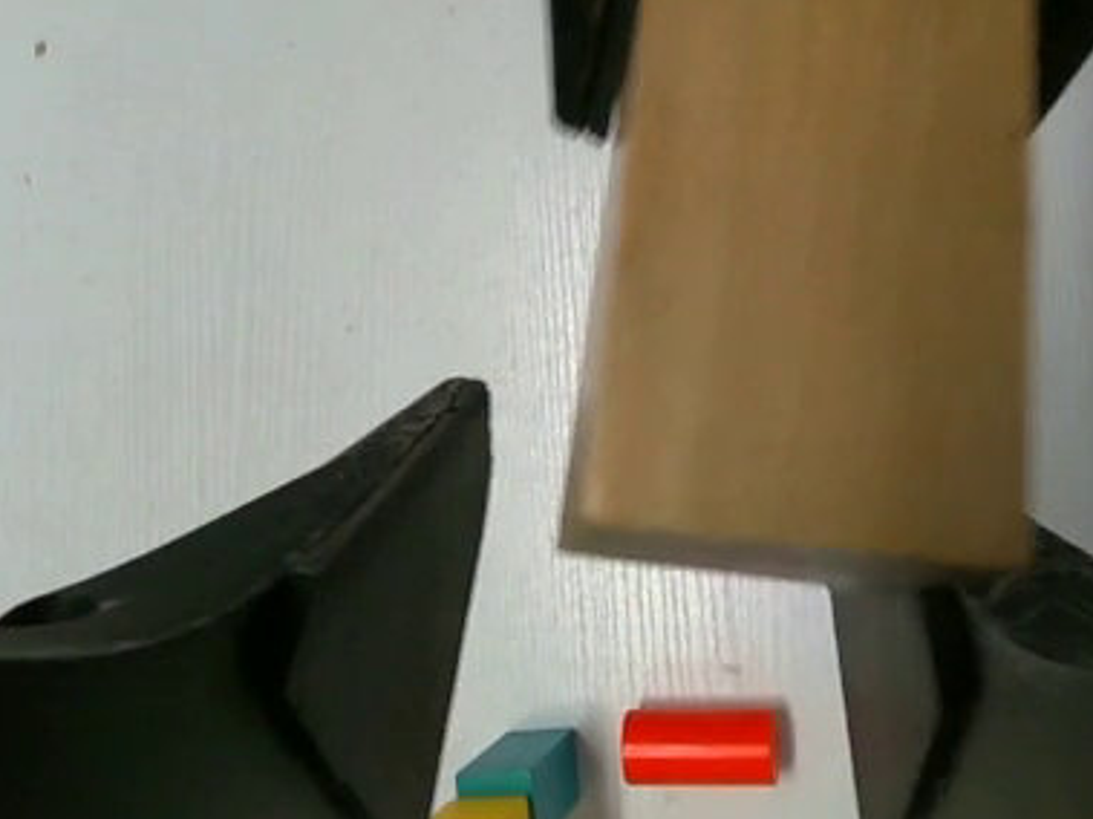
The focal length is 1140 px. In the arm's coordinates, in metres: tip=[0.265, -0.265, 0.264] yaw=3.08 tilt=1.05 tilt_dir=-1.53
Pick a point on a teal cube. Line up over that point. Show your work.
Teal cube: pixel (520, 768)
Spot straight below the gripper: (806, 444)
Gap right in the image ≈ -0.087 m
Gap up in the image ≈ -0.103 m
Image right, in the arm's axes = (cos(yaw), sin(yaw)) = (cos(3.08), sin(3.08)) = (-0.998, 0.062)
Image up, in the arm's axes = (-sin(yaw), cos(yaw)) = (-0.062, -0.998)
Move = gap right × image right + gap up × image up = -0.087 × (-0.998, 0.062) + (-0.103) × (-0.062, -0.998) = (0.093, 0.097) m
Goal = tip + move = (0.265, -0.265) + (0.093, 0.097) = (0.358, -0.168) m
Length of the move = √(0.093² + 0.097²) = 0.134 m
Already lined up (within 0.02 m)? 0.134 ≥ 0.02, so no
